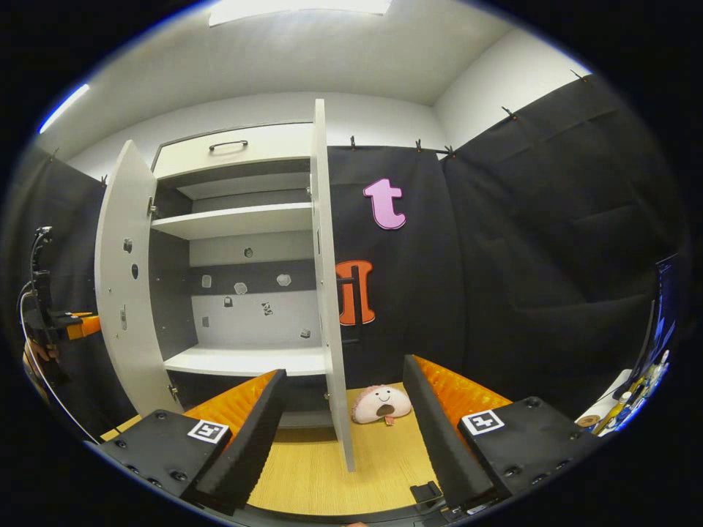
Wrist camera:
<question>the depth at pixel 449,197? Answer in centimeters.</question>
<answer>107.2 cm</answer>
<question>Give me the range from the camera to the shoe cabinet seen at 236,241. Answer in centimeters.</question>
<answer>76.4 cm</answer>
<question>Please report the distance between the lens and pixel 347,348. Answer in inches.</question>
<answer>37.7 in</answer>
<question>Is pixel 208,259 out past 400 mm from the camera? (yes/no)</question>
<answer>yes</answer>
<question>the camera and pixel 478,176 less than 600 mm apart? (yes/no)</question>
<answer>no</answer>
